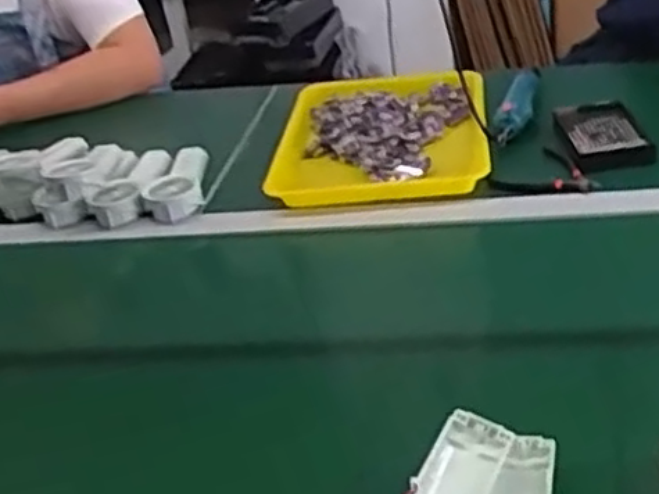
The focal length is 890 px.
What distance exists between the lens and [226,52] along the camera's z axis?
6.856 feet

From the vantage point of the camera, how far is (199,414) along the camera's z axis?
0.776 metres

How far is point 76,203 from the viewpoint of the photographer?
1.016 meters

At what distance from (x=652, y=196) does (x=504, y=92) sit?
270 millimetres

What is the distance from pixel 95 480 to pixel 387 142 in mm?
486

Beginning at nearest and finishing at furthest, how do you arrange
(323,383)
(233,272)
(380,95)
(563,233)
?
(323,383)
(563,233)
(233,272)
(380,95)

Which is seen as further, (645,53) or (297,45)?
(297,45)

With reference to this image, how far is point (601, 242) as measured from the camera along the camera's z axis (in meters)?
0.871

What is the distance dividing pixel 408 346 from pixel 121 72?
2.569ft

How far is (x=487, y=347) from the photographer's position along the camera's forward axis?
749 millimetres

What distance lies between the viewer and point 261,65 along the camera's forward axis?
2.033m

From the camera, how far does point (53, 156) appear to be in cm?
105.4

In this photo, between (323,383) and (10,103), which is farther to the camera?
(10,103)

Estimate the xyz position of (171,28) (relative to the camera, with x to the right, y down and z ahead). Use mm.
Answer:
(-390, -546, 2269)

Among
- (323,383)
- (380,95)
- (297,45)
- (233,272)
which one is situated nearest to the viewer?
(323,383)

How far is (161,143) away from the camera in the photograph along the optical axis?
119.3 centimetres

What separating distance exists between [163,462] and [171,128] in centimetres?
57.4

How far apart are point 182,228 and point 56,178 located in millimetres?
154

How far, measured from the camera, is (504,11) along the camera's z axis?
217.2 centimetres

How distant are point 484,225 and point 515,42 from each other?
1456 mm

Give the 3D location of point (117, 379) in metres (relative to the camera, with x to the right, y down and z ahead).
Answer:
(-0.181, 0.114, 0.802)

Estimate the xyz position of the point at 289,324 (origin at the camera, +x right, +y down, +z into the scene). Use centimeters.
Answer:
(-4.2, 8.3, 97.9)

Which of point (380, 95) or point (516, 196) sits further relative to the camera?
point (380, 95)
